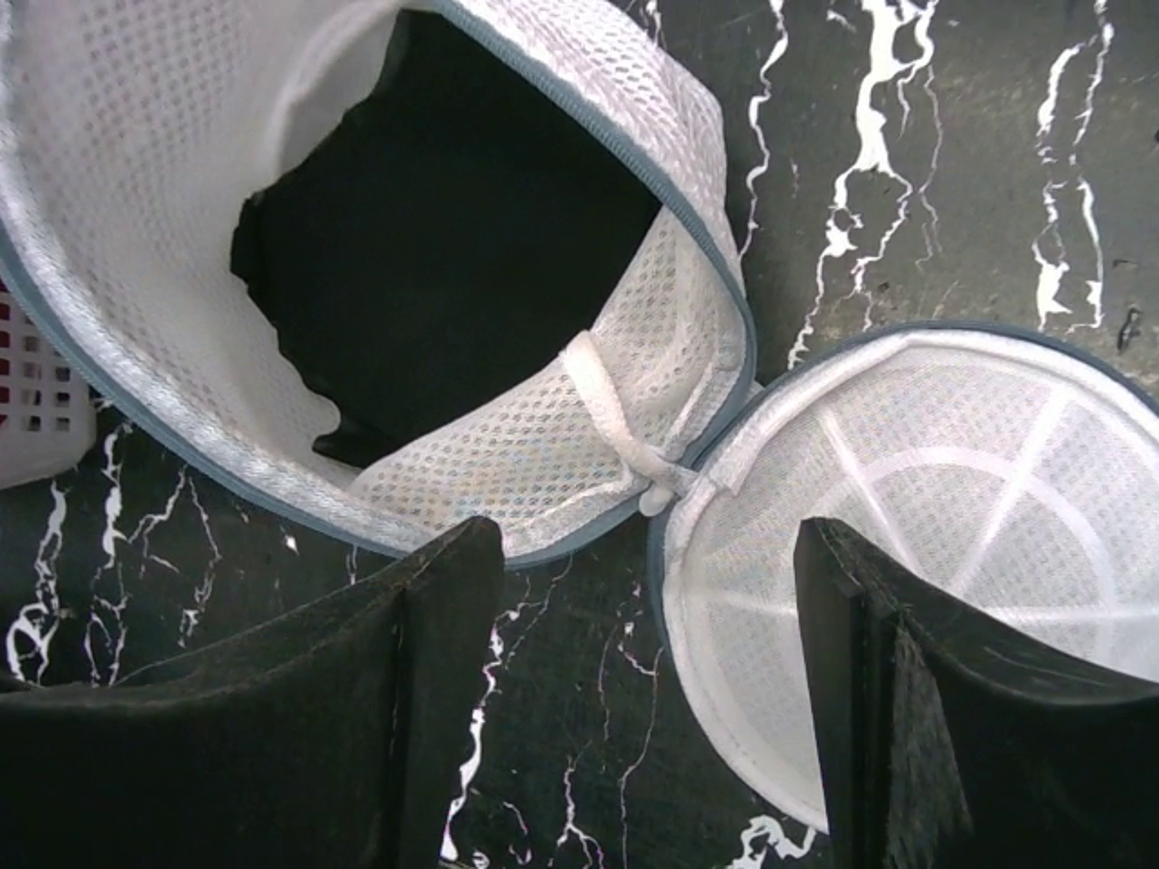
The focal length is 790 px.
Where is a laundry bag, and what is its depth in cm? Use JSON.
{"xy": [131, 109], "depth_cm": 18.9}
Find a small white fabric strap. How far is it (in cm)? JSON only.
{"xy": [584, 366], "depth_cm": 20.6}
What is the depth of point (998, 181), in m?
0.236
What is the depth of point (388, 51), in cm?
25.3
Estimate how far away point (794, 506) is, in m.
0.232
